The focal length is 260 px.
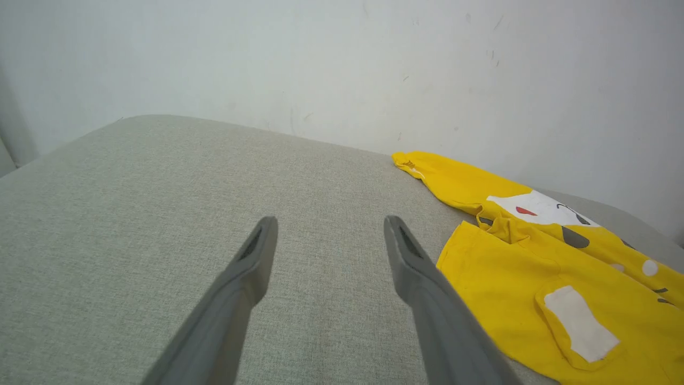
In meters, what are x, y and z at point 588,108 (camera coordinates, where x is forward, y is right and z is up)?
(0.587, 0.573, 0.181)

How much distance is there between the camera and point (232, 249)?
0.748 ft

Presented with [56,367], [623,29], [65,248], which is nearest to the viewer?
[56,367]

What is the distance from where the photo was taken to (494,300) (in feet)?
0.75

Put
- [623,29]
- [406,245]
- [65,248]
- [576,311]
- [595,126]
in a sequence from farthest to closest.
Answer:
1. [595,126]
2. [623,29]
3. [576,311]
4. [65,248]
5. [406,245]

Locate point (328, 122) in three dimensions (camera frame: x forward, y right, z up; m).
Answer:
(0.632, -0.028, 0.152)

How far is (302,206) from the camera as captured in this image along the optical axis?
0.29 metres

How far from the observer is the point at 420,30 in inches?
20.55

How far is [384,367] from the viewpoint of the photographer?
0.18m

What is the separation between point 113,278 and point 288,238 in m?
0.13

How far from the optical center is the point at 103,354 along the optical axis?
0.515 ft

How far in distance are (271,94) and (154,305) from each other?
0.51 meters

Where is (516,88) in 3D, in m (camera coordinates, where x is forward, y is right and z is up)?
(0.573, 0.389, 0.217)

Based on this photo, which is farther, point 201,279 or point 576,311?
point 576,311

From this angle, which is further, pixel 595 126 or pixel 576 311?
pixel 595 126

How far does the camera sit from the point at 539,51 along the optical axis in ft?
1.74

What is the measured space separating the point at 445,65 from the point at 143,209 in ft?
1.91

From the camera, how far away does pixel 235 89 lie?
1.963 ft

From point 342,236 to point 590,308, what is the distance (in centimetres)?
24.1

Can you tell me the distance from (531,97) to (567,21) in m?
0.15

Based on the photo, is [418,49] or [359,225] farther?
[418,49]

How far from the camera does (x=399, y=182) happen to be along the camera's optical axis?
376mm

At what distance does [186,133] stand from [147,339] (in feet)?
1.06
